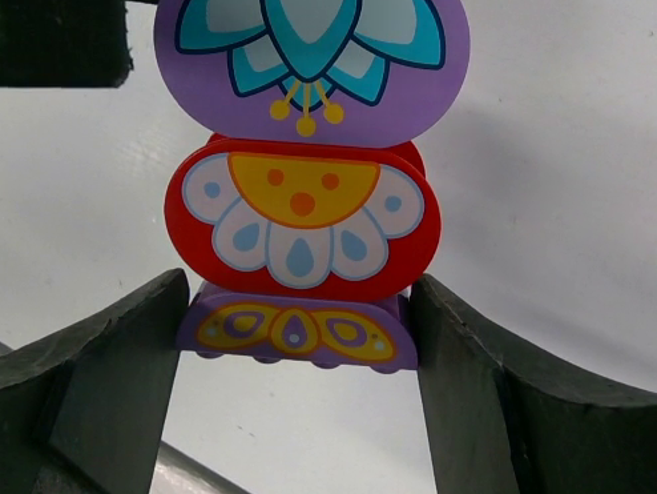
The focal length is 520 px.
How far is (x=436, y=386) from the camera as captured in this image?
0.379 ft

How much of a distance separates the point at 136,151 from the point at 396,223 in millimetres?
201

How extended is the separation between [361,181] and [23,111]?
258 millimetres

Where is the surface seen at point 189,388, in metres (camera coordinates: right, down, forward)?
(-0.077, 0.078, 0.290)

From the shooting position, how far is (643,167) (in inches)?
8.38

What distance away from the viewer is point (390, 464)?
0.267 metres

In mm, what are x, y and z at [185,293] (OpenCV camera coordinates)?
(-40, 13, 145)

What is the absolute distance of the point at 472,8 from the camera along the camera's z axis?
0.217 m

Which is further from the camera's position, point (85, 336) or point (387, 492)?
point (387, 492)

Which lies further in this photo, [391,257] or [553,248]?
[553,248]

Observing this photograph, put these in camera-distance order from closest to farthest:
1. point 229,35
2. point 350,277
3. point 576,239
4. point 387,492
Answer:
point 229,35 → point 350,277 → point 576,239 → point 387,492

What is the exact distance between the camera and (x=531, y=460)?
0.065 metres

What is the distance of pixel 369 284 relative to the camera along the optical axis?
4.67 inches

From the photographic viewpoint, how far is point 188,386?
28.9cm

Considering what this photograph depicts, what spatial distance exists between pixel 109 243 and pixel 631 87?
26.3 cm

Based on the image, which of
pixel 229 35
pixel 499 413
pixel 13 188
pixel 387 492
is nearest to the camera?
pixel 499 413

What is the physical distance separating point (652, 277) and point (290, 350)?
0.173 m

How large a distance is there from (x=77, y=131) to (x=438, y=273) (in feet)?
0.672

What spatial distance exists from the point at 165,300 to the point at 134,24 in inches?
7.52

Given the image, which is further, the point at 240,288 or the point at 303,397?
the point at 303,397

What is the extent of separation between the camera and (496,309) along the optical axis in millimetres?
239

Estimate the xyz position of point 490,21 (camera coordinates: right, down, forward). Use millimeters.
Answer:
(68, -95, 217)

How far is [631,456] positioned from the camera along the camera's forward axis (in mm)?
50
